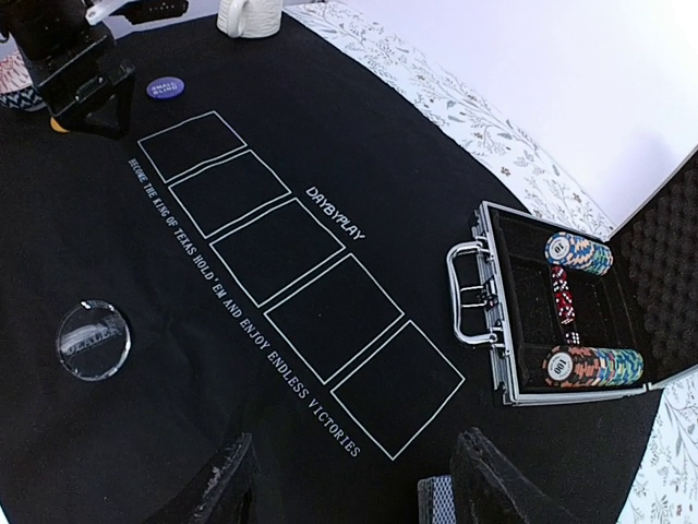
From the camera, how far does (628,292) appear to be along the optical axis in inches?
14.26

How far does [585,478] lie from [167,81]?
2.078 ft

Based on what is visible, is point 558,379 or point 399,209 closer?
point 558,379

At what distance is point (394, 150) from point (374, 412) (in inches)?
11.37

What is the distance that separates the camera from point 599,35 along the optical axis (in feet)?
1.235

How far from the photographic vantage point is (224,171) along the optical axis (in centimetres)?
33.5

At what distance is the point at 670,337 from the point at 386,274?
0.330 meters

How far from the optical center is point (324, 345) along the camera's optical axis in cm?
27.5

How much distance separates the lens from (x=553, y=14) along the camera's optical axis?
40.8cm

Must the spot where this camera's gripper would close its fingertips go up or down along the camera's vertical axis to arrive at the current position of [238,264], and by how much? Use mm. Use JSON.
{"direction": "up", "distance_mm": 49}

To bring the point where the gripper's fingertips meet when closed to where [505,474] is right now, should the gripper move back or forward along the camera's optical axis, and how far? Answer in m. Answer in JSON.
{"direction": "back", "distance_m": 0.027}

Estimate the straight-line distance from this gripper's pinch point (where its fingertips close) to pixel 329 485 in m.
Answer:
0.164

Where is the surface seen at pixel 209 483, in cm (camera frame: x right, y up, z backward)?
(-3.0, -4.7, -6.5)

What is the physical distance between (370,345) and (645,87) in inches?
20.02

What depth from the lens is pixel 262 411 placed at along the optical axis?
0.778 ft

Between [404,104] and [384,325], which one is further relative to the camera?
[404,104]

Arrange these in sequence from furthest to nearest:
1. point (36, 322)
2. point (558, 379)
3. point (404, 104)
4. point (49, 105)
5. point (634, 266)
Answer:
point (404, 104) > point (634, 266) > point (558, 379) > point (36, 322) > point (49, 105)

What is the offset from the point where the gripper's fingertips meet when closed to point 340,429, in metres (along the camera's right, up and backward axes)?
(-0.009, -0.067, -0.151)

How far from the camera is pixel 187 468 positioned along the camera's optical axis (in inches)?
7.93

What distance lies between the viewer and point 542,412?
0.294m

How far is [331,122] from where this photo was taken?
0.413m

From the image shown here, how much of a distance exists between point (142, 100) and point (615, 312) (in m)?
0.607

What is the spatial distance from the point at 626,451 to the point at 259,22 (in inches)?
28.66

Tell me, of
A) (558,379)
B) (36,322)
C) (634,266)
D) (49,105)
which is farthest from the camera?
(634,266)

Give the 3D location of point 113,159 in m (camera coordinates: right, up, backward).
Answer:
(-0.234, 0.099, -0.306)

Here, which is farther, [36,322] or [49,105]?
[36,322]

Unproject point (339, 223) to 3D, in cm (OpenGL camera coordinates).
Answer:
(-1.0, 3.4, -33.9)
